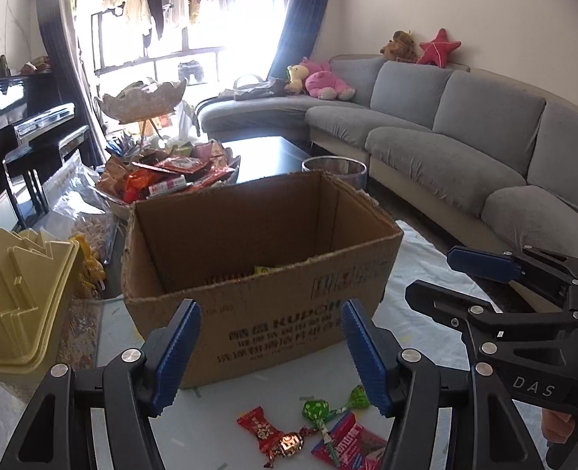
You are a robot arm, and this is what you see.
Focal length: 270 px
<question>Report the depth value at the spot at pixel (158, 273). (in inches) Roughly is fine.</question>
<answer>12</answer>
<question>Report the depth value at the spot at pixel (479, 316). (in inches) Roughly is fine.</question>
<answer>3</answer>
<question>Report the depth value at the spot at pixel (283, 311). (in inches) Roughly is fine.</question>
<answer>8</answer>
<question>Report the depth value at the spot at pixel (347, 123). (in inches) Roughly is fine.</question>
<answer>54</answer>
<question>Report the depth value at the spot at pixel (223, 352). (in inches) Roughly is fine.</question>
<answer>8</answer>
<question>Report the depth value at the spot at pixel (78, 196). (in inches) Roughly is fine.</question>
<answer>15</answer>
